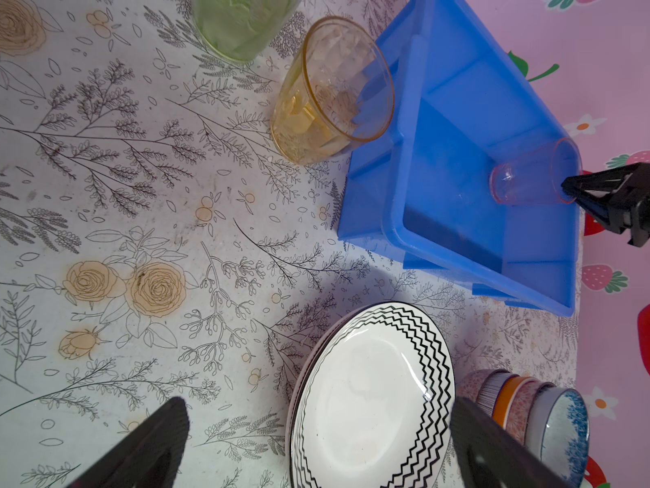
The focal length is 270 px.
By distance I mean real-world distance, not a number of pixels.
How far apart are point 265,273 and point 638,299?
2.869ft

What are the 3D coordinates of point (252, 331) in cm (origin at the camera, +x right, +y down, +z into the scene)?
(-6.6, 7.4, 24.2)

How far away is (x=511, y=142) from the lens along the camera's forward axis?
42.7 centimetres

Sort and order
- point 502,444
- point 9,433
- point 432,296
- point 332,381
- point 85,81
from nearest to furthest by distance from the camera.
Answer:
point 502,444 → point 9,433 → point 85,81 → point 332,381 → point 432,296

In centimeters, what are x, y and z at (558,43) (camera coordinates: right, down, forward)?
(38.5, -30.7, 46.9)

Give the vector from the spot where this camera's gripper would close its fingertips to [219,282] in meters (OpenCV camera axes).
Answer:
(-0.089, -0.024, 0.140)

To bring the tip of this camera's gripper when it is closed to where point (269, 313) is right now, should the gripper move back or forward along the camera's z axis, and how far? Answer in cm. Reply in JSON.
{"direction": "forward", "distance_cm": 16.0}

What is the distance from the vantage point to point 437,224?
38.3 cm

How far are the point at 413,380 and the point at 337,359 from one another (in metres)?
0.113

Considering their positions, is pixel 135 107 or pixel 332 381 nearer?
pixel 135 107

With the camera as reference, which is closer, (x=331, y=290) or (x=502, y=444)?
(x=502, y=444)

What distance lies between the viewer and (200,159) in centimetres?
23.1

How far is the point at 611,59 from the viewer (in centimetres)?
47.1

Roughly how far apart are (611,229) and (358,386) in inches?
15.26

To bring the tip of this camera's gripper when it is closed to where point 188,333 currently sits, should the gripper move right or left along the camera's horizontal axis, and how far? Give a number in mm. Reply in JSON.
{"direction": "left", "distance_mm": 108}

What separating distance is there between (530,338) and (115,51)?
702mm

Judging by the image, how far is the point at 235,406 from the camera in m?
0.230

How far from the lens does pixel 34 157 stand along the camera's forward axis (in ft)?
0.583

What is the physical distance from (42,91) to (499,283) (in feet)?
1.323

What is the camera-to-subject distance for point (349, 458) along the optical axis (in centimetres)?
26.6

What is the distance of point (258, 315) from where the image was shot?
0.246m

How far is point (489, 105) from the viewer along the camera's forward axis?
1.228ft

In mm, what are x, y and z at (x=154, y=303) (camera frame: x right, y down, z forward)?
(-130, 43, 205)

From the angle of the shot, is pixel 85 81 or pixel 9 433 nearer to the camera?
pixel 9 433

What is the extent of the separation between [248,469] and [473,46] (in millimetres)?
455

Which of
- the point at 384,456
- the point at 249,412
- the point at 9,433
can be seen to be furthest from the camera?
the point at 384,456

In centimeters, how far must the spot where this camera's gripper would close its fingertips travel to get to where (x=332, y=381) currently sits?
18.4
